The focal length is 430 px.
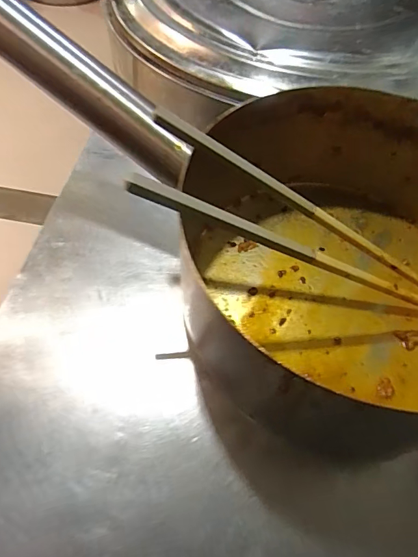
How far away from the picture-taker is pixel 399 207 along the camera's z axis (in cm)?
31.6

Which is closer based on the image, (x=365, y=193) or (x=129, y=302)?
(x=129, y=302)

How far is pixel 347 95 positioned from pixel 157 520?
0.26 meters

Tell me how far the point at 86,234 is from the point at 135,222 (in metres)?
0.04

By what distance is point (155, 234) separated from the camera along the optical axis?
304mm

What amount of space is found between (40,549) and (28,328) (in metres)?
0.11

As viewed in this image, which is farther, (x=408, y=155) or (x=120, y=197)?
(x=120, y=197)

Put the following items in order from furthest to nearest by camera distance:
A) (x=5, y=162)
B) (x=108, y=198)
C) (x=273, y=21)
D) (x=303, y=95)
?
(x=5, y=162)
(x=273, y=21)
(x=108, y=198)
(x=303, y=95)

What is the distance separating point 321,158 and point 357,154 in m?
0.03

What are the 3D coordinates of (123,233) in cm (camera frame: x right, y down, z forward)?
(-6.0, -3.3, 30.6)

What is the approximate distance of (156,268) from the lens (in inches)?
11.29

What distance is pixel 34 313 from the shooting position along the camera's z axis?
267 mm

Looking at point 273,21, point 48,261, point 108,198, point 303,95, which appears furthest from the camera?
point 273,21

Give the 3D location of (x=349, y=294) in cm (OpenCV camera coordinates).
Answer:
(9.3, 1.0, 28.1)

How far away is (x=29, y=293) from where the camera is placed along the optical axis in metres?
0.27

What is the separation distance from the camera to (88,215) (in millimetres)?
312

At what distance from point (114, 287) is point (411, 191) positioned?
0.22 metres

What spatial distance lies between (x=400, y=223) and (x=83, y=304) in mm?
234

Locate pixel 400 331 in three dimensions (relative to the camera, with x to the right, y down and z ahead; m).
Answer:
(0.121, 0.033, 0.269)

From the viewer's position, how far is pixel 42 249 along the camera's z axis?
0.29m

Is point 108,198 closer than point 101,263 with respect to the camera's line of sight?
No

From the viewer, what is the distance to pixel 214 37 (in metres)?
0.43

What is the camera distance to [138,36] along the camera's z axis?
447 millimetres
